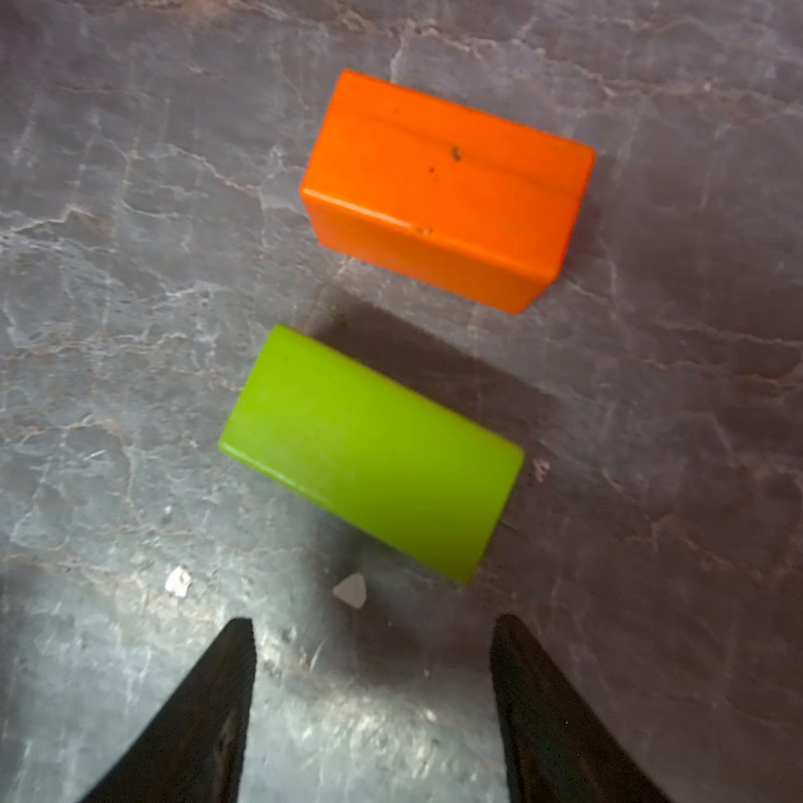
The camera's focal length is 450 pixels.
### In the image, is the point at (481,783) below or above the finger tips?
Below

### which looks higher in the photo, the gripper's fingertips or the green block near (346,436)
The green block near (346,436)

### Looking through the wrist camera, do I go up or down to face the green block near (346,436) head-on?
Up

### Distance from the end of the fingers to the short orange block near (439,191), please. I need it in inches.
3.7 inches

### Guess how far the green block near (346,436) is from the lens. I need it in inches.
3.9 inches

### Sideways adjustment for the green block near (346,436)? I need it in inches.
Left: 0.2 inches

